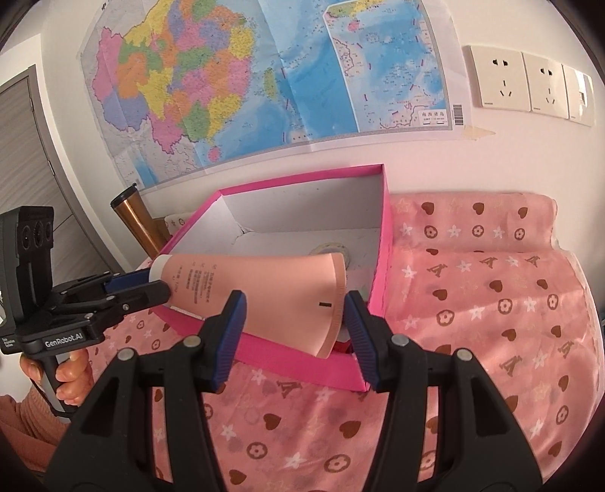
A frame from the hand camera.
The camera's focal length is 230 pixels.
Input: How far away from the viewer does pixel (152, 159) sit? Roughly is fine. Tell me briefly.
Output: Close to 0.50 m.
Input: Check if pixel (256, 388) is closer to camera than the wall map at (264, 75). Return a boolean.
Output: true
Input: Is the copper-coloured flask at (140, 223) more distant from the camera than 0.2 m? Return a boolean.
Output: true
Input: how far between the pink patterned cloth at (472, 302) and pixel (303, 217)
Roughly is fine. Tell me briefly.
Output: Close to 0.28 m.
